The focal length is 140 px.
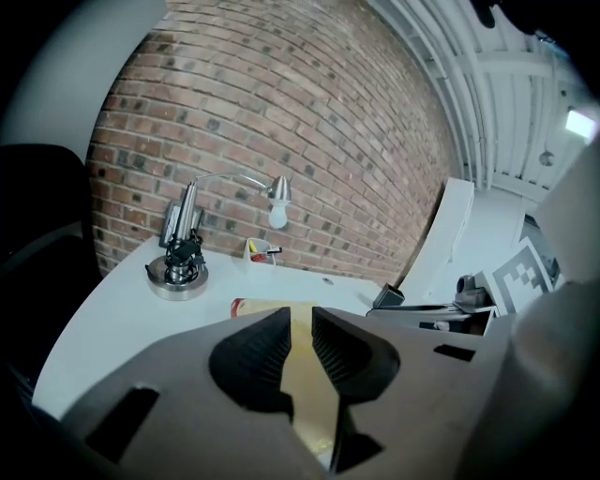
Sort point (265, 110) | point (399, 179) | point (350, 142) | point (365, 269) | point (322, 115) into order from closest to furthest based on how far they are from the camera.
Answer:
point (265, 110), point (322, 115), point (350, 142), point (399, 179), point (365, 269)

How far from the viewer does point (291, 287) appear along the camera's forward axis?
47.6 cm

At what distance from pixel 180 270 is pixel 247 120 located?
0.457 m

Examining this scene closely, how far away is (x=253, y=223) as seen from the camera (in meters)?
0.489

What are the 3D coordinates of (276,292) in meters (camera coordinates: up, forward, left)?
(-0.163, 0.419, 0.074)

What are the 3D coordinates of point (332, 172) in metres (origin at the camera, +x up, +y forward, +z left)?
(0.269, 0.532, -0.129)

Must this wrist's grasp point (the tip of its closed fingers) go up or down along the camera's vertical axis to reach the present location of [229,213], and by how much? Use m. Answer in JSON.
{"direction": "up", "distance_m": 0.141}

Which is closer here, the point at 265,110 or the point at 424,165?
the point at 265,110

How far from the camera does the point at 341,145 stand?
1.635 ft

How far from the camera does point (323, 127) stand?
0.442m

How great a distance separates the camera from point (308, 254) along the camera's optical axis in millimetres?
643

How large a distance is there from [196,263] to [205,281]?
5.8 cm

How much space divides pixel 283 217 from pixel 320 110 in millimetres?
439

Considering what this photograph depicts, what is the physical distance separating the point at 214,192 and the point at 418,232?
4.946ft

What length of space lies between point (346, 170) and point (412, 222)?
2.703ft

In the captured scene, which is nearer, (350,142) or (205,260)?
(205,260)

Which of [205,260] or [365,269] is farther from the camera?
[365,269]

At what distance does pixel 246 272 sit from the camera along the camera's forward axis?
0.422m

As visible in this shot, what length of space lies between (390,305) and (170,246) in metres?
0.730

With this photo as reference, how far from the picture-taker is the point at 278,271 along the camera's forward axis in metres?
0.545

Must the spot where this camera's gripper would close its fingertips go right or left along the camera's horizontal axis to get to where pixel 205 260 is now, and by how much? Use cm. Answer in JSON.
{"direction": "left", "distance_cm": 30.9}

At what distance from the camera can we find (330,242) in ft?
2.185

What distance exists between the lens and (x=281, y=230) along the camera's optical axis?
1.783ft

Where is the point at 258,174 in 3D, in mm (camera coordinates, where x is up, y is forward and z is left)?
(213, 432, 138)

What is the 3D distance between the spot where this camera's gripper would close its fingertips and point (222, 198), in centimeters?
44.1

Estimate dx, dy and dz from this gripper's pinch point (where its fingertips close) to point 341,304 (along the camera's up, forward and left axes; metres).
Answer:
(-0.191, 0.385, -0.148)

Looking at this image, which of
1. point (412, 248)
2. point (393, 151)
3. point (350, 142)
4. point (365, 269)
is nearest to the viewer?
point (350, 142)
